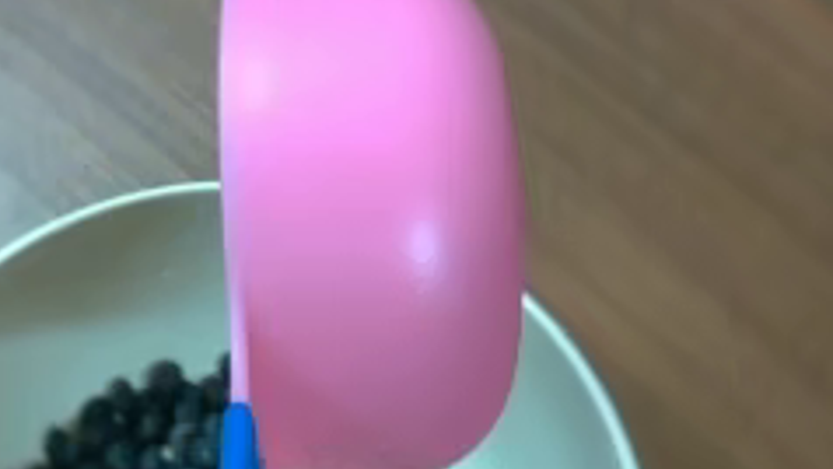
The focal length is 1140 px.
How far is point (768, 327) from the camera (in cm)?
37.0
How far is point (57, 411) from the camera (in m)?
0.292
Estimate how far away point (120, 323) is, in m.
0.287
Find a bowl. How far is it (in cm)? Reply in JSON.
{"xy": [96, 299], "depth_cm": 27.8}
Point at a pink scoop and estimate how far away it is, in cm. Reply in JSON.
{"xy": [369, 162], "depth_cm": 12.3}
